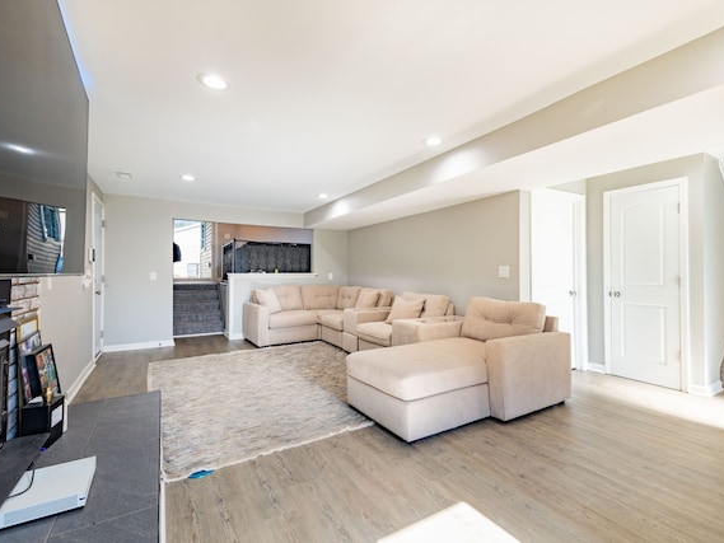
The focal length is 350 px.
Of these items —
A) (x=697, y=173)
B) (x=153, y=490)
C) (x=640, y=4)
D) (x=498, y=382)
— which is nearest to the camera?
(x=153, y=490)

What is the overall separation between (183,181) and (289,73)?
302cm

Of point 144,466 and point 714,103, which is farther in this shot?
point 714,103

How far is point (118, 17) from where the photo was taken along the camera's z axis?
165 centimetres

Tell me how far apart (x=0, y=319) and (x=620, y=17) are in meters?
2.84

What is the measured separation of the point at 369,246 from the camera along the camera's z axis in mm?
6561

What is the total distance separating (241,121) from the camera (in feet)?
8.93

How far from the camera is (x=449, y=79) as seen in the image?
6.82ft

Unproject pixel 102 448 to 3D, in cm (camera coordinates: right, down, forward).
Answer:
(-106, 72, 146)

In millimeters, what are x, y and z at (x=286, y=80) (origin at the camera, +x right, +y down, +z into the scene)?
(-455, -1167, 2149)

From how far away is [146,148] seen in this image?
10.9 feet

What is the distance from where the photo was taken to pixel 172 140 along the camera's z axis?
312cm

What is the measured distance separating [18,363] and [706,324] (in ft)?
16.4

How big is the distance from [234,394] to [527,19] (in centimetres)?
354

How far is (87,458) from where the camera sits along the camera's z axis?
134 centimetres

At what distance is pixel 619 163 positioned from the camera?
9.08 feet

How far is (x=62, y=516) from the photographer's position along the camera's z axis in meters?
1.05

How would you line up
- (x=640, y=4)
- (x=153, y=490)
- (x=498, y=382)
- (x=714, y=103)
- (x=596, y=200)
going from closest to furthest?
(x=153, y=490)
(x=640, y=4)
(x=714, y=103)
(x=498, y=382)
(x=596, y=200)

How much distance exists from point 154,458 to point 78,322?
309 cm

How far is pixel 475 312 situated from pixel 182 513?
2.92m

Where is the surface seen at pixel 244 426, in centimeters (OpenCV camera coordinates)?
(-88, 118, 268)

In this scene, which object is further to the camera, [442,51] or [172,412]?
[172,412]

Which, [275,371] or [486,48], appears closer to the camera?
[486,48]
